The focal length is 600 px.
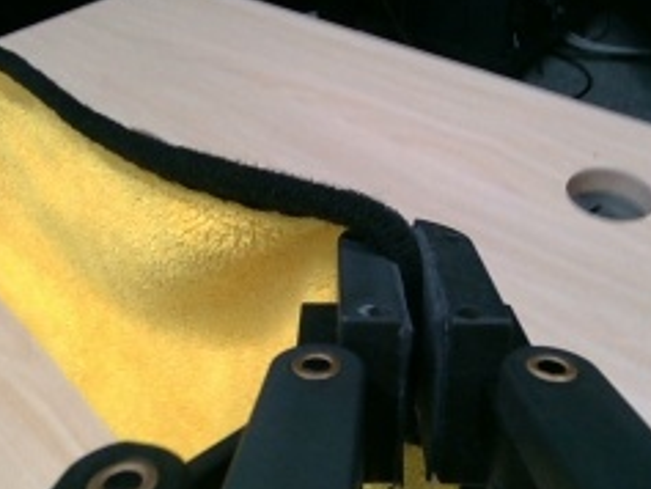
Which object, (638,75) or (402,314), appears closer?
(402,314)

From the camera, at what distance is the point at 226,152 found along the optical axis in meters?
0.403

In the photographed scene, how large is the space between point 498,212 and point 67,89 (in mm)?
361

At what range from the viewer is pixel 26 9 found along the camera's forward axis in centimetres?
114.5

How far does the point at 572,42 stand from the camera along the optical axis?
196.6 centimetres

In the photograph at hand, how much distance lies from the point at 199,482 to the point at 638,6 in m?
2.059

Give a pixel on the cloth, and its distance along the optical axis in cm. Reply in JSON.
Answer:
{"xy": [103, 237], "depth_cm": 17.5}

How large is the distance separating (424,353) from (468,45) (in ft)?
5.887

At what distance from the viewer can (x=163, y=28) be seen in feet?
1.850

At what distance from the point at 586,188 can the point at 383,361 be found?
32.9 cm

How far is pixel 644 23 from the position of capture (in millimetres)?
1707

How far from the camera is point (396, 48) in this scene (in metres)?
0.496

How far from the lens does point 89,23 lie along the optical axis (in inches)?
23.02

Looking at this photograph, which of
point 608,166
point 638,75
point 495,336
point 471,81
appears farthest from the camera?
point 638,75

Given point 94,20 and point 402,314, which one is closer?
point 402,314

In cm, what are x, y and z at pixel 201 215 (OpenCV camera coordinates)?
(-2.6, -0.6, 12.8)

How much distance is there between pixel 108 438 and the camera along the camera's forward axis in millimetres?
255

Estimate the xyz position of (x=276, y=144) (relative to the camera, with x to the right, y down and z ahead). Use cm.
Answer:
(-3.3, -6.9, 40.6)
